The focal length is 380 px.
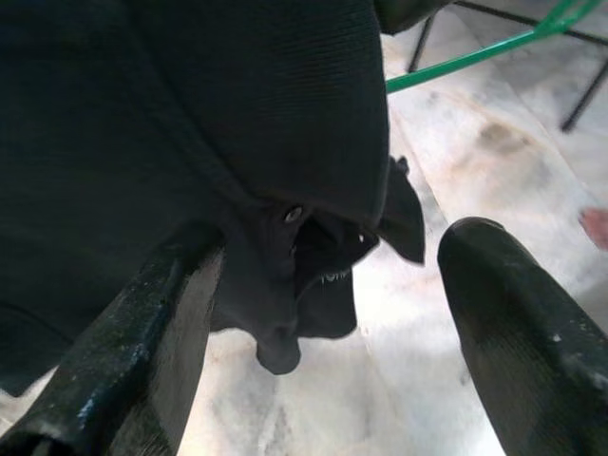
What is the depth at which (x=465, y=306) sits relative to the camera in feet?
0.28

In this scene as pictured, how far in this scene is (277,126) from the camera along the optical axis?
0.10 m

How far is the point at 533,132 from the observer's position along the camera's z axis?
33.82 inches

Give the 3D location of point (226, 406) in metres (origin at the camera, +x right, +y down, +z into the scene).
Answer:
(-0.142, 0.325, 0.704)

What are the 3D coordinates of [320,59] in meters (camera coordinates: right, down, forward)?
(0.004, -0.038, 0.085)

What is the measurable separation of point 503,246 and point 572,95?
3.422 ft

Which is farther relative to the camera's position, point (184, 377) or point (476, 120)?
point (476, 120)

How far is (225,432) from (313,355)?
0.21m

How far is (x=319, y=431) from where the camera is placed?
0.67m

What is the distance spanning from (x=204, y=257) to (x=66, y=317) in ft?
0.43

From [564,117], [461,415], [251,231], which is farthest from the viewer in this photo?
[564,117]

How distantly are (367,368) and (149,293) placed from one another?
0.70 meters

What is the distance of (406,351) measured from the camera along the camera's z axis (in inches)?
27.77

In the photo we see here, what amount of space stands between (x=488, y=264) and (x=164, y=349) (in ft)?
0.21

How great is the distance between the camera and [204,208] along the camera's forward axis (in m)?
0.12

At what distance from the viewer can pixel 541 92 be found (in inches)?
35.00

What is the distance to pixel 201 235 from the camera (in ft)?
0.28

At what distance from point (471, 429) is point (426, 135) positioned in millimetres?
611

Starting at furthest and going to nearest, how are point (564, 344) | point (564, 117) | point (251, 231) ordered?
point (564, 117) > point (251, 231) > point (564, 344)

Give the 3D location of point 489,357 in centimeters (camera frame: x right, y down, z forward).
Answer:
(3.7, 2.5, 7.5)

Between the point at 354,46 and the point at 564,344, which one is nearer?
the point at 564,344

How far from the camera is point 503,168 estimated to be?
33.02 inches

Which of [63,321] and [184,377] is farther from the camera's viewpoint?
[63,321]
